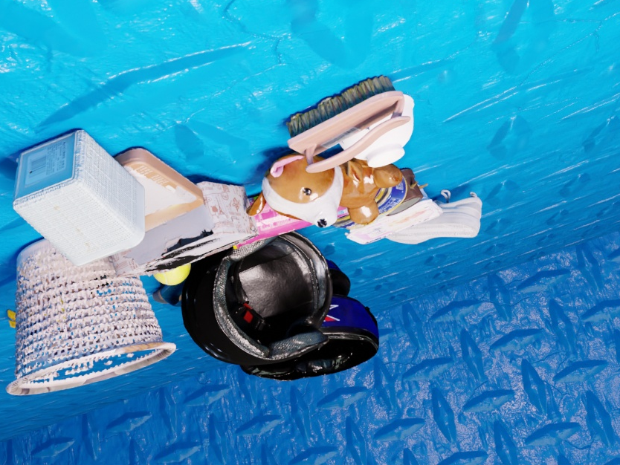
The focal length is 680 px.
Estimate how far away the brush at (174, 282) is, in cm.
129.9
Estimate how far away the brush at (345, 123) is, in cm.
81.3
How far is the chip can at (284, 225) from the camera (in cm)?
105.7
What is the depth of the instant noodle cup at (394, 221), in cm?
129.1
